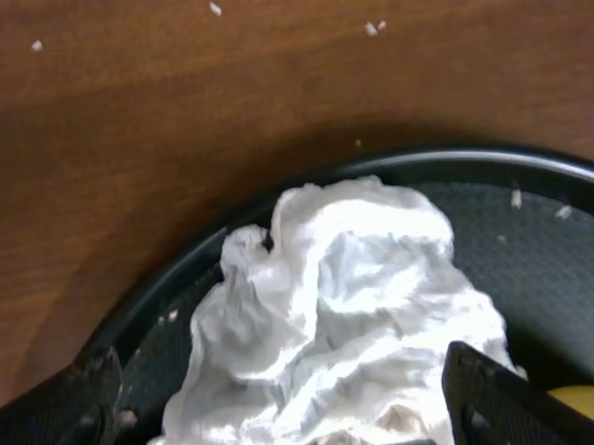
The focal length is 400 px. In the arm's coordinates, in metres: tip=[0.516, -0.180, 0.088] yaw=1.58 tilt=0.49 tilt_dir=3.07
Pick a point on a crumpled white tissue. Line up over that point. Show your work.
Crumpled white tissue: at (340, 297)
Spot straight below the gripper: (276, 322)
Offset right in the picture ~ 0.022 m
Offset up in the picture ~ 0.010 m
Picture right, in the arm's axes = (cos(yaw), sin(yaw)) = (cos(1.58), sin(1.58)) = (-0.009, 1.000)
Picture up, in the arm's axes = (-sin(yaw), cos(yaw)) = (-1.000, -0.009)
Move = offset right * picture right + offset up * picture up = 0.022 * (-0.009, 1.000) + 0.010 * (-1.000, -0.009) = (-0.010, 0.022) m
Target = tip + move = (0.516, -0.180) + (-0.010, 0.022) = (0.506, -0.158) m
Distance to move = sqrt((-0.010)**2 + 0.022**2) = 0.024 m
Lined up to begin with (within 0.02 m)? 0.024 >= 0.02, so no
